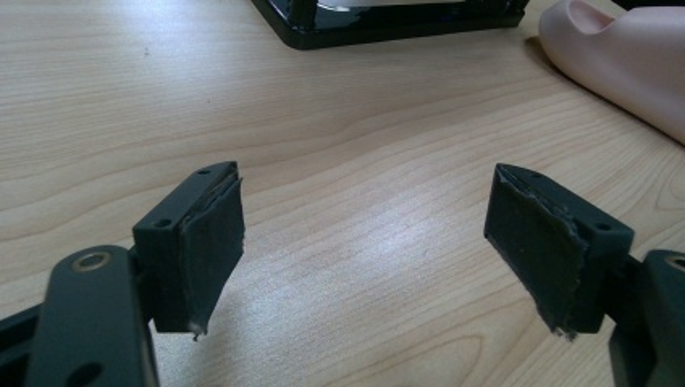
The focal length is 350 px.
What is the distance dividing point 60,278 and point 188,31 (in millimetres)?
194

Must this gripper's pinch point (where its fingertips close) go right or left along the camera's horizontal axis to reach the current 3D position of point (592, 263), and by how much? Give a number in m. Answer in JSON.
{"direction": "right", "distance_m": 0.046}

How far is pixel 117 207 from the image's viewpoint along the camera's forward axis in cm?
13.8

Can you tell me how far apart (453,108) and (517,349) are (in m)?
0.15

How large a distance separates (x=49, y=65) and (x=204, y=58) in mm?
73

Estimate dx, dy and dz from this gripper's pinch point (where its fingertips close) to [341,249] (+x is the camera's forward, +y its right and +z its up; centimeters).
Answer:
(4.5, -0.5, -2.9)

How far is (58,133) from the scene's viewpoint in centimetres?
15.1

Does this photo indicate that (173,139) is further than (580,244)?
Yes

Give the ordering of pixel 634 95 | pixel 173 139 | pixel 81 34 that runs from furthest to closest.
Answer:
pixel 634 95, pixel 81 34, pixel 173 139

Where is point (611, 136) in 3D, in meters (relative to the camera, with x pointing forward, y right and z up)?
(0.272, 0.210, 0.045)

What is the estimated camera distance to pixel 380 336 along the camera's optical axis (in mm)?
134

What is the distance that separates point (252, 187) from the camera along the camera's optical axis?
6.26 inches

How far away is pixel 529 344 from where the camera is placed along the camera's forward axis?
0.483ft

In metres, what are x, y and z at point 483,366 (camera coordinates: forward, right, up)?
(0.136, 0.055, -0.068)

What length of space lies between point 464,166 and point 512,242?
0.12 meters

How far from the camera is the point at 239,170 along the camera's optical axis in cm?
16.3

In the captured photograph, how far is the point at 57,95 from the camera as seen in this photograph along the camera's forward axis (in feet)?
0.53

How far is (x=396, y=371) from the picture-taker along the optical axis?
0.13 metres

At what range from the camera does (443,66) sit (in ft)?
0.88

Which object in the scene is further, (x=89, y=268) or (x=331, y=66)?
(x=331, y=66)

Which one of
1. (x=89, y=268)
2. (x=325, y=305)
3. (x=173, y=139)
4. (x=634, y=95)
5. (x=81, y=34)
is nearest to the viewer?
(x=89, y=268)

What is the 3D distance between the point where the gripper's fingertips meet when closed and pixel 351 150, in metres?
0.08

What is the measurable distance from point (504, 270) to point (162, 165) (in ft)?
0.54

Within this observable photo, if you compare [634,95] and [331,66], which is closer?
[331,66]

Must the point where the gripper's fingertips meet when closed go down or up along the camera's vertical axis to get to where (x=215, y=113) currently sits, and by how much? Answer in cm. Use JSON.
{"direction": "up", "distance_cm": 3.7}

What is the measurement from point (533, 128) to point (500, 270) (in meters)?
0.13

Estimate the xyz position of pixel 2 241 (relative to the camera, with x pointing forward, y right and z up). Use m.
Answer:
(0.121, -0.118, -0.016)
